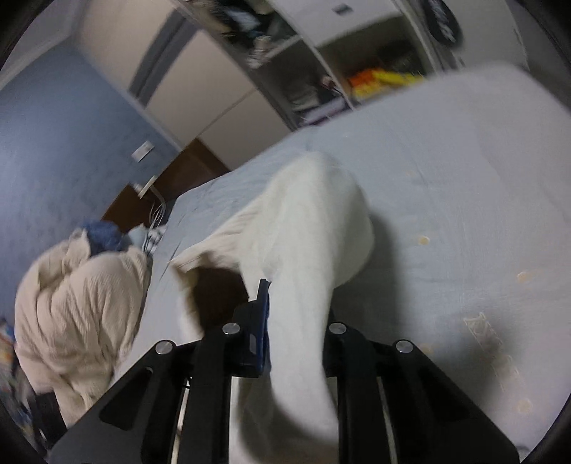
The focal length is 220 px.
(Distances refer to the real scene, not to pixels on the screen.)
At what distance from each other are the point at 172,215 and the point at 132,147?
0.791 meters

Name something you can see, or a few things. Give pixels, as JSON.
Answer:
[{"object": "white jacket", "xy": [303, 232]}]

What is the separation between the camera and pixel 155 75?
101.1 centimetres

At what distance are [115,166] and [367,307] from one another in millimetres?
1697

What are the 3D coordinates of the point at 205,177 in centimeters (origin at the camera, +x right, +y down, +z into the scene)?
(-36.1, -25.7, 94.8)

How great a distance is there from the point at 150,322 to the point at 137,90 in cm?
165.4

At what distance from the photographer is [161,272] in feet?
2.311

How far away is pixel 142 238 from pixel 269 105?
100.9 cm

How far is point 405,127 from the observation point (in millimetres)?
318

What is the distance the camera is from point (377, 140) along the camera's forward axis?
351 mm

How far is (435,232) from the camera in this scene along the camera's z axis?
196 mm

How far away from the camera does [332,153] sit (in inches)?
16.76

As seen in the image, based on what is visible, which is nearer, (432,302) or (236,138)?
(432,302)

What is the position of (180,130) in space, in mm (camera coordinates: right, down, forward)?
(-774, -770, 1396)

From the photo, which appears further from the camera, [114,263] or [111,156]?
[111,156]

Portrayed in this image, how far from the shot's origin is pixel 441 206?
0.204m

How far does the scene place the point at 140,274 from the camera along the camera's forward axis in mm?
760

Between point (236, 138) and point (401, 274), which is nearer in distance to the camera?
point (401, 274)
